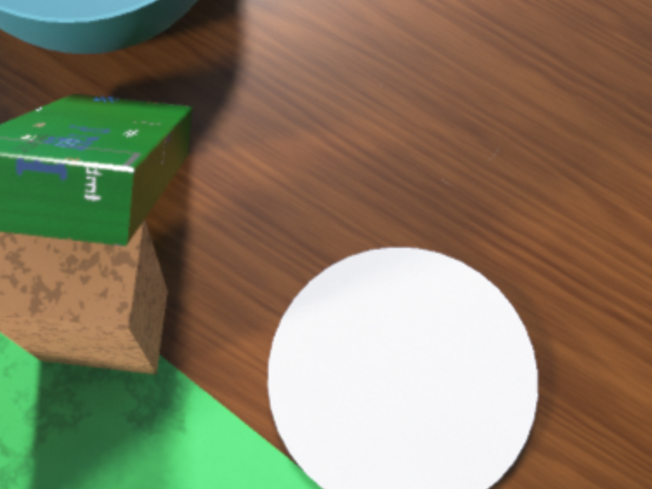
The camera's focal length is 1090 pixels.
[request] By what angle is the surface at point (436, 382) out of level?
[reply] 0 degrees
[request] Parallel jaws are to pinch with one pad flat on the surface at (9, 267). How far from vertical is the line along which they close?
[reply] 0 degrees
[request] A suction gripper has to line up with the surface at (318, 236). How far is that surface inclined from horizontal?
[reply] 0 degrees
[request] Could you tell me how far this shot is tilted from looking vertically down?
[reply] 14 degrees
